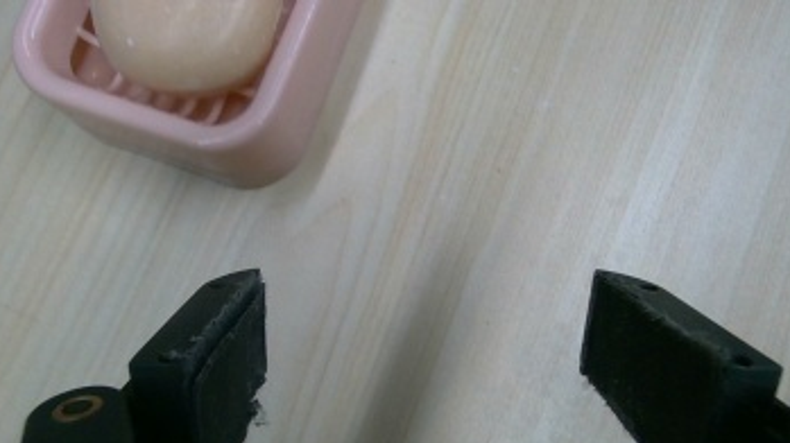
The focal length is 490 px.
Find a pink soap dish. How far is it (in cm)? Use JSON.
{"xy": [234, 136], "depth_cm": 13.7}
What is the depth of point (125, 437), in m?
0.060
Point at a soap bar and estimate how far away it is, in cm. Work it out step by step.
Position in the image: (186, 46)
Endpoints: (100, 47), (270, 47)
Apparent size = 270 - 100 = 170 px
Real size: about 4.8 cm
Distance = focal length * real size / apparent size = 490 * 4.8 / 170 = 13.8 cm
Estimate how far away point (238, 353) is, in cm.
8.4
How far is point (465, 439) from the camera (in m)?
0.158
